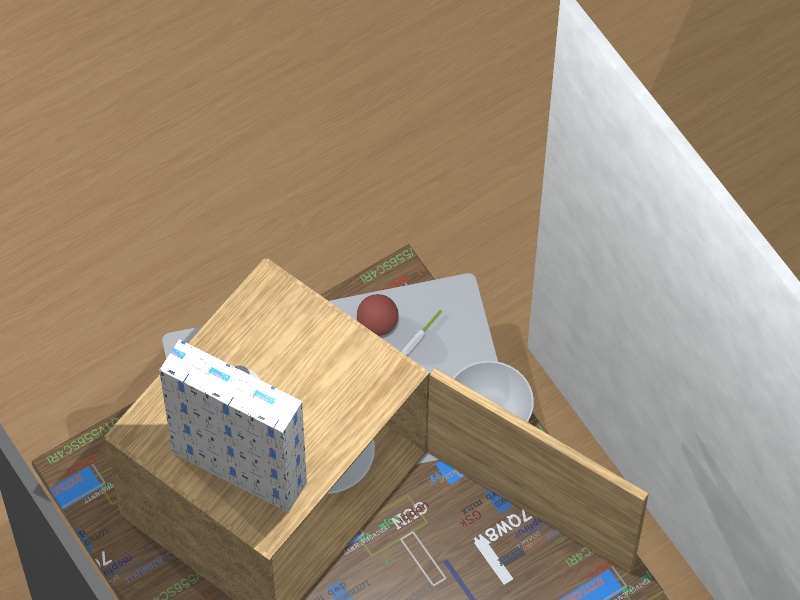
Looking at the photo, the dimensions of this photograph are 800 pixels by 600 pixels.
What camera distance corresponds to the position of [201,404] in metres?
4.237

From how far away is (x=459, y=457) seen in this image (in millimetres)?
4718

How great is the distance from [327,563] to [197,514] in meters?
0.315

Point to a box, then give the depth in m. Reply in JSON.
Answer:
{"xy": [234, 425], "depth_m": 4.239}

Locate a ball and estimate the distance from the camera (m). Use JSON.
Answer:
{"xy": [378, 314], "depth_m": 4.820}

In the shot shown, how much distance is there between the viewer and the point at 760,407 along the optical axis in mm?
4726

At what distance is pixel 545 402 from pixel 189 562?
1126 millimetres

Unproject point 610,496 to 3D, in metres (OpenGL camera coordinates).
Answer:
(0.310, -0.290, -4.493)

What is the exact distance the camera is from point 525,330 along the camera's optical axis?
5.678 metres

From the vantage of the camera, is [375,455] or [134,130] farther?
[134,130]

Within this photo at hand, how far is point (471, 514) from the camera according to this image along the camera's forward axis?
473.7cm

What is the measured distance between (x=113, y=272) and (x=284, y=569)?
1197mm

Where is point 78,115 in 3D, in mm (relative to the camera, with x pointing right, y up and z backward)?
(-621, 356, -5881)

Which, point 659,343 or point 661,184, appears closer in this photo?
point 661,184

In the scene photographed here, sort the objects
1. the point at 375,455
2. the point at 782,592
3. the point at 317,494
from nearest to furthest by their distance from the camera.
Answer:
1. the point at 317,494
2. the point at 375,455
3. the point at 782,592

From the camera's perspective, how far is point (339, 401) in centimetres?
450.3

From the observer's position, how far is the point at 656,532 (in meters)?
5.497

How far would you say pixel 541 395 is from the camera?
5618 mm

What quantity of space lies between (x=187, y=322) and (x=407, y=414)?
1072 millimetres
